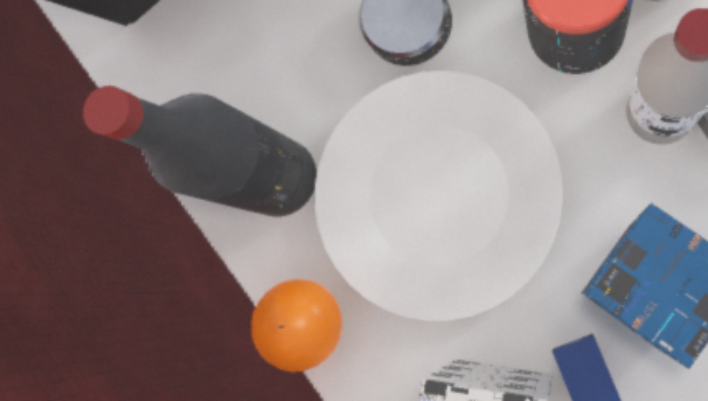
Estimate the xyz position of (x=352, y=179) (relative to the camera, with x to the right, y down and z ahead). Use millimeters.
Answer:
(-1, -20, 753)

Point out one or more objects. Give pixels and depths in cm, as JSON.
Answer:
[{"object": "can", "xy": [405, 18], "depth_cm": 73.1}, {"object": "jar", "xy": [578, 0], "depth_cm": 60.0}]

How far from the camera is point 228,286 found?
1.421 meters

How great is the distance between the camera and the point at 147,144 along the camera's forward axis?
1.739 ft

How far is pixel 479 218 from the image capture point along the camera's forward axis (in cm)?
72.5

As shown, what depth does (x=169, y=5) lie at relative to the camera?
834mm

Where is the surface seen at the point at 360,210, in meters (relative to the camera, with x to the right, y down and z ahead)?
(0.007, 0.008, 0.751)

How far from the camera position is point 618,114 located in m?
0.707

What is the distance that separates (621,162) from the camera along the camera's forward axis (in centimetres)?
70.2

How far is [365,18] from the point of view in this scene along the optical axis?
2.429ft

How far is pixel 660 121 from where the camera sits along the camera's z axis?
60.8cm
